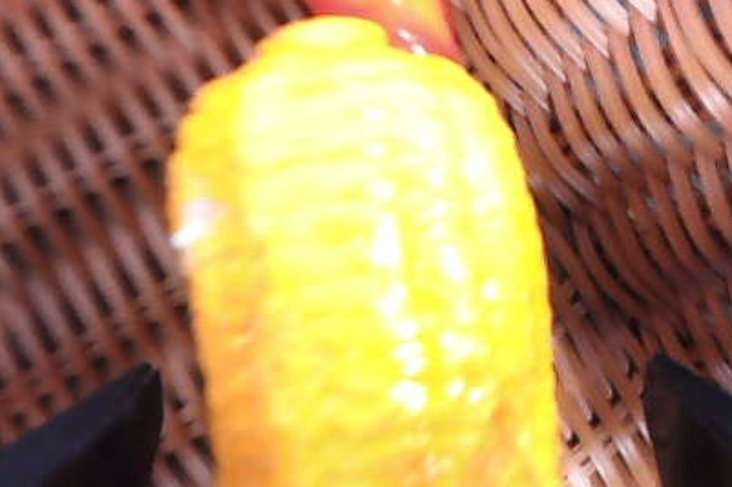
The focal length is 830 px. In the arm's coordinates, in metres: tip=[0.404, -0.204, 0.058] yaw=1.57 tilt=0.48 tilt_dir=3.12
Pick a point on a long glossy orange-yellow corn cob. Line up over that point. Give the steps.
Long glossy orange-yellow corn cob: at (364, 349)
Going straight down, the gripper lands at: (412, 382)
Gap right in the image: about -0.006 m
Gap up in the image: about 0.007 m
Image right, in the arm's axes = (cos(yaw), sin(yaw)) = (cos(1.57), sin(1.57)) = (0.001, 1.000)
Image up, in the arm's axes = (-sin(yaw), cos(yaw)) = (-1.000, 0.001)
Move = gap right * image right + gap up * image up = -0.006 * (0.001, 1.000) + 0.007 * (-1.000, 0.001) = (-0.007, -0.006) m
New position = tip + move = (0.404, -0.204) + (-0.007, -0.006) = (0.397, -0.210) m
Length of the move = sqrt((-0.007)^2 + (-0.006)^2) = 0.009 m
Lined up already (within 0.02 m)? 0.009 < 0.02, so yes
